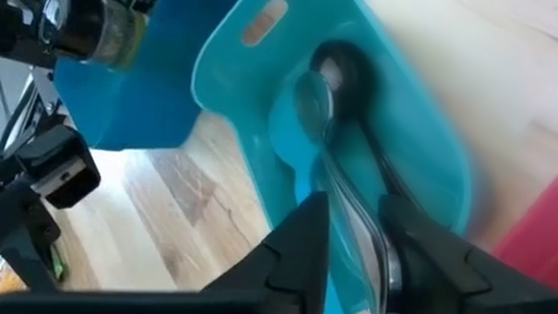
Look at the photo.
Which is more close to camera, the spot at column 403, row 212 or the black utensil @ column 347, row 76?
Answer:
The spot at column 403, row 212.
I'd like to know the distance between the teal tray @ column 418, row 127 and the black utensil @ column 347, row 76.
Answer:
About 4.5 cm.
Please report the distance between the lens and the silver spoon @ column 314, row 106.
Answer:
That's 20.9 cm.
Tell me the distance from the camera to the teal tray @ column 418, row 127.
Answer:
It's 19.1 cm away.
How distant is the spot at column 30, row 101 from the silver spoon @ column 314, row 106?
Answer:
It comes to 49.0 cm.
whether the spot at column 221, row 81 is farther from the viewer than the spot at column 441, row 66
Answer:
yep
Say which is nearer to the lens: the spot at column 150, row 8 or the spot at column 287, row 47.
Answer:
The spot at column 287, row 47 sits closer.
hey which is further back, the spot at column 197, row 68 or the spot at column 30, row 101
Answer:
The spot at column 30, row 101.
